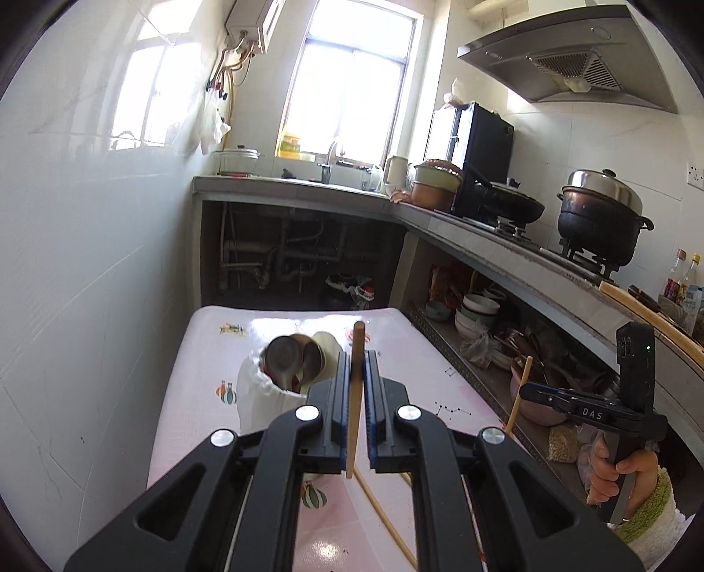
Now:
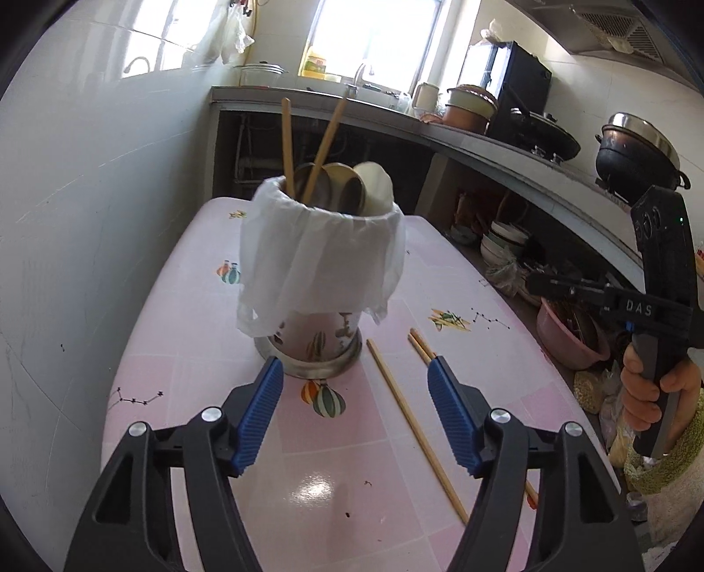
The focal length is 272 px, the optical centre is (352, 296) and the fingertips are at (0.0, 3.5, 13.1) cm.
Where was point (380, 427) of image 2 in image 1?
[353, 512]
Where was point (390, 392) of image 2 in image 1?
[360, 487]
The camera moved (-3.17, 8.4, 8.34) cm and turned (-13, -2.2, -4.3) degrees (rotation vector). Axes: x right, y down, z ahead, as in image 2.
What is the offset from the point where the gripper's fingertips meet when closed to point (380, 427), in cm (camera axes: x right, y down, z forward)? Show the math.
Match in image 1: (353, 512)
Lens distortion: too large to triangulate
Depth by eye ≈ 22.9 cm
Right of the camera ≈ 2.6 cm
Down from the camera ≈ 12.1 cm
Offset = (right, down, depth) − fingertips = (2.6, 12.1, 22.9) − (0.0, 3.5, 13.1) = (2.6, 8.6, 9.8) cm
Is that point where the fingertips would close? no
